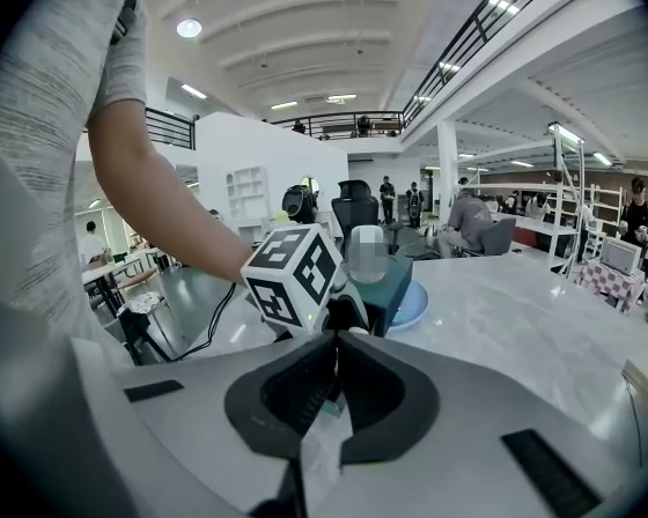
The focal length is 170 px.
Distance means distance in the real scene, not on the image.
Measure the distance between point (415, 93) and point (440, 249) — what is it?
13.644 feet

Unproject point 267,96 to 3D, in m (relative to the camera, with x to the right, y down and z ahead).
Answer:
(-2.356, -6.347, 5.165)

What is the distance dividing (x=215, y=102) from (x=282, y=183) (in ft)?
15.19

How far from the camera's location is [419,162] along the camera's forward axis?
15.949ft

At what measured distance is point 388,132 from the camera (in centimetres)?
434.3

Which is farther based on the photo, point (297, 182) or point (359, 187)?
point (297, 182)

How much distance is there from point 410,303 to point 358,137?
559.5 cm

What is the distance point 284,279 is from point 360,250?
0.23m

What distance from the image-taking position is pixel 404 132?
3721mm

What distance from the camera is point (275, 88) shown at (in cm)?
475.6

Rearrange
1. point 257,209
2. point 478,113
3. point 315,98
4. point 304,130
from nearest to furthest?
point 478,113 < point 257,209 < point 304,130 < point 315,98

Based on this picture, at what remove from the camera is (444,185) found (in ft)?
8.61

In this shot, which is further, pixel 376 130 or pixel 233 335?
pixel 376 130

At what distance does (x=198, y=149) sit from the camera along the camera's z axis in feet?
11.55

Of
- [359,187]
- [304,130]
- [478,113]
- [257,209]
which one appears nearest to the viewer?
[359,187]

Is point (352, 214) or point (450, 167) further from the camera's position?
point (450, 167)

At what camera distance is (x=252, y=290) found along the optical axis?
6.72 inches

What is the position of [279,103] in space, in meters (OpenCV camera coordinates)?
(-2.018, -6.530, 5.746)

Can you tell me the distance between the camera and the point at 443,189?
2.69 m

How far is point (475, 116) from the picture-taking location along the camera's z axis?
203.1 centimetres

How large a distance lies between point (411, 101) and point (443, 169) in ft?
8.86

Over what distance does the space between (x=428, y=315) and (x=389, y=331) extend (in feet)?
0.39

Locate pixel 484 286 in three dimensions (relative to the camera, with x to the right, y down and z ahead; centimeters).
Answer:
(49.8, 9.5, 42.3)
